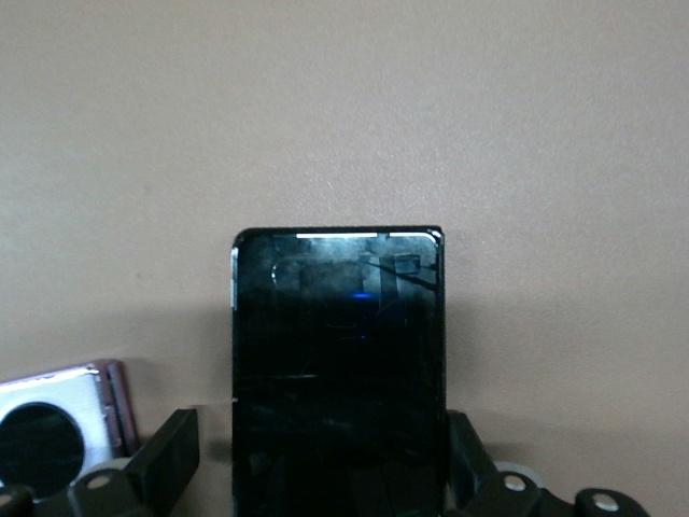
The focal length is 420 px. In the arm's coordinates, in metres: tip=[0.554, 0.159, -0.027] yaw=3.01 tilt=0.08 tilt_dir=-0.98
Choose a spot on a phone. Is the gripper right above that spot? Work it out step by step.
Phone: pixel (338, 307)
Spot straight below the gripper: (321, 421)
Error right in the image ≈ 0.010 m
Error up in the image ≈ 0.049 m
Image right, in the arm's axes = (cos(yaw), sin(yaw)) = (cos(3.01), sin(3.01)) = (-0.991, 0.131)
Image up, in the arm's axes = (-sin(yaw), cos(yaw)) = (-0.131, -0.991)
Move = error right * image right + error up * image up = 0.010 * (-0.991, 0.131) + 0.049 * (-0.131, -0.991) = (-0.016, -0.047) m
Goal = tip + move = (0.554, 0.159) + (-0.016, -0.047) = (0.538, 0.112) m
Distance to move = sqrt((-0.016)^2 + (-0.047)^2) = 0.050 m
Lined up (within 0.02 m)? 0.050 >= 0.02, so no
